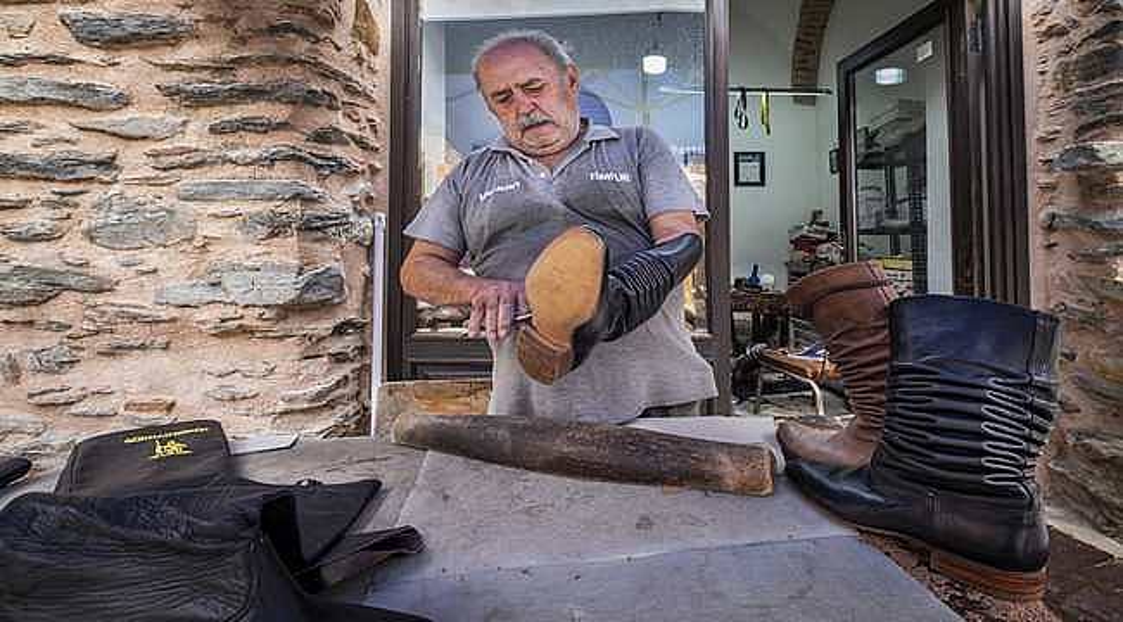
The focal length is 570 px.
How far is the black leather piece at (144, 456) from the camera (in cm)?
81.4
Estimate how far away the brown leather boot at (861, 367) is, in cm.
71.0
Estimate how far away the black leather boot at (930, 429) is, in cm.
55.5
